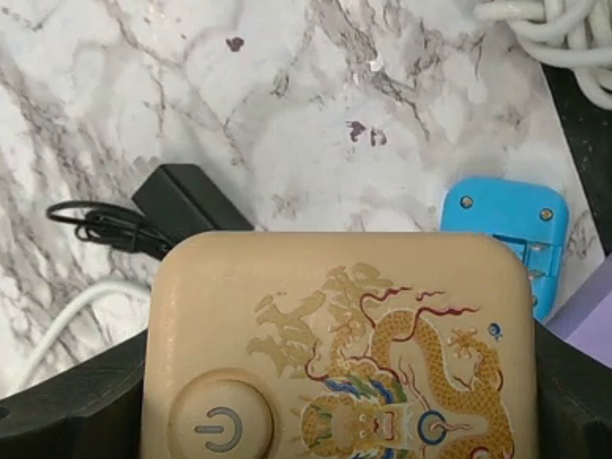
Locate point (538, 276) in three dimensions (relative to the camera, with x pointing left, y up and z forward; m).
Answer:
(-0.104, -0.021, 0.268)

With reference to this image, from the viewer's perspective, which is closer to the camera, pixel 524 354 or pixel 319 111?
pixel 524 354

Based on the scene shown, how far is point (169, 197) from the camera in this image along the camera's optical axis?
30.8 cm

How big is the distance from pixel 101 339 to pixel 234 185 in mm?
124

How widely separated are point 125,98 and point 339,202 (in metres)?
0.134

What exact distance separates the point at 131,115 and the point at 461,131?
0.180 metres

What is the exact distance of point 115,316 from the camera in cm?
36.7

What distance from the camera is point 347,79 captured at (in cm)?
30.6

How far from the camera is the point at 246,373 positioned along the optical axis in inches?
3.41

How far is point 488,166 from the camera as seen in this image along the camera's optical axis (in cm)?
28.7

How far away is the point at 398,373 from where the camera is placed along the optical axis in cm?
8.4

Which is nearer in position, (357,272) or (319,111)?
(357,272)

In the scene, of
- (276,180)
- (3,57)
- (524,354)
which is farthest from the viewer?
(3,57)

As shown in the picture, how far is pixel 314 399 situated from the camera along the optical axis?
0.275 ft

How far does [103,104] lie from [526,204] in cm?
23.4

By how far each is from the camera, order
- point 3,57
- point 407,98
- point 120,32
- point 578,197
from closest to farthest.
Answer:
1. point 578,197
2. point 407,98
3. point 120,32
4. point 3,57

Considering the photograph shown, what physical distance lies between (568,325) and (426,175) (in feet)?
0.320

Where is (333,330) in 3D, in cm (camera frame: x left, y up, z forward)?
(-0.4, -1.4, 8.7)

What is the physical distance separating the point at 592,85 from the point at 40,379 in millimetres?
346

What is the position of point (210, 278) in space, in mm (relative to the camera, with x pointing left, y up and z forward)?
(14, -7, 92)

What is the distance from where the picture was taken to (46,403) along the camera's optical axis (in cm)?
8.5

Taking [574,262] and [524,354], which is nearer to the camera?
[524,354]

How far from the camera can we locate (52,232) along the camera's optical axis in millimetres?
376
